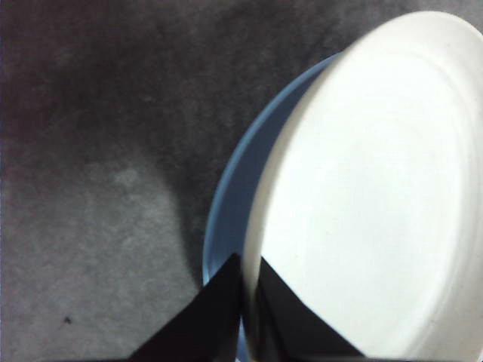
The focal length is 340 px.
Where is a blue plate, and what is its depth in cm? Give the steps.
Location: (229, 215)
Edges: (203, 275), (296, 78)
Size in pixels = √((296 − 203)² + (275 − 78)²) = 218 px
Actual size ≈ 11.1 cm
Distance from the camera = focal length × actual size / size in pixels = 340 × 11.1 / 218 = 17.3 cm
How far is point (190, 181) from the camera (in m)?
0.164
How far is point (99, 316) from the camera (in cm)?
16.1
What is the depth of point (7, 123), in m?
0.127
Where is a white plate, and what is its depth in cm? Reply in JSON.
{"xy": [366, 215], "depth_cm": 15.7}
